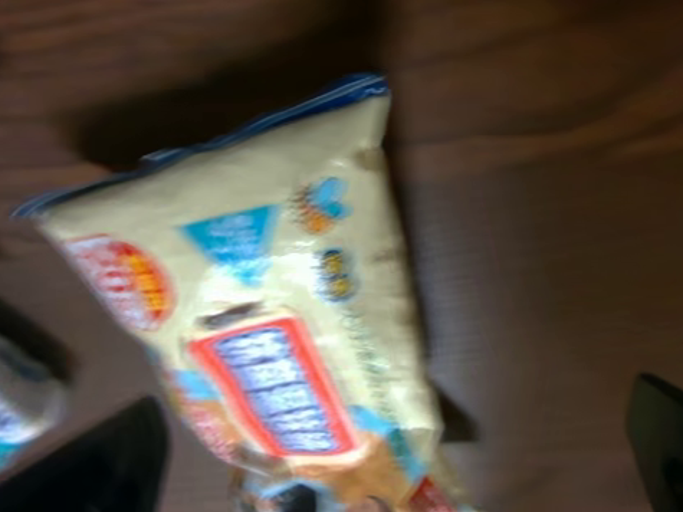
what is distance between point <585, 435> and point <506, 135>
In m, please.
0.175 m
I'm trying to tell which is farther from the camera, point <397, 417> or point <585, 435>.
point <585, 435>
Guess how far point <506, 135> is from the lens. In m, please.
0.186 m
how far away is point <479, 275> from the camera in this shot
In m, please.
0.212 m
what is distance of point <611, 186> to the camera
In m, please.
0.191 m
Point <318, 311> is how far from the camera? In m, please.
0.170 m
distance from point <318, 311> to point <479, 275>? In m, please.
0.084 m
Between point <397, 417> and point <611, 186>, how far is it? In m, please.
0.136 m
